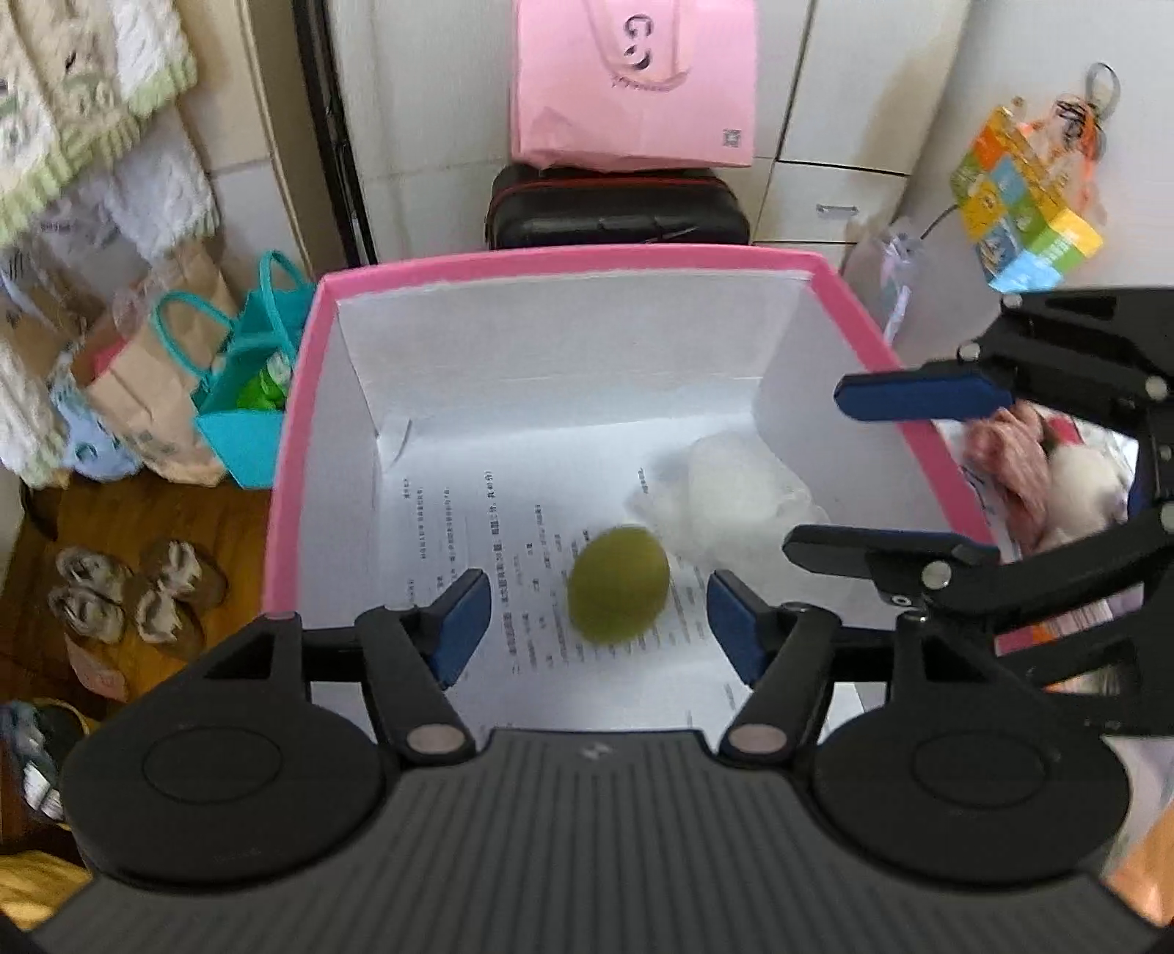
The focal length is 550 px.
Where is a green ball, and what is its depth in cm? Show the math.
Position in the image: (618, 585)
Opposite edges: (566, 585), (670, 585)
Size in pixels = 670 - 566 = 104 px
Physical size ≈ 4.0 cm
Depth = focal length * physical size / size in pixels = 550 * 4.0 / 104 = 21.2 cm
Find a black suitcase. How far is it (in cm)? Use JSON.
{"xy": [617, 210], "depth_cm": 66.0}
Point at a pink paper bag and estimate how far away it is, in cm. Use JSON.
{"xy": [635, 81], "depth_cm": 57.8}
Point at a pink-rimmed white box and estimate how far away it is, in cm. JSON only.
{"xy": [294, 441], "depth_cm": 14.3}
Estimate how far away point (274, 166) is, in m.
0.746
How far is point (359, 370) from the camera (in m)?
0.215
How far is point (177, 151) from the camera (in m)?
0.599
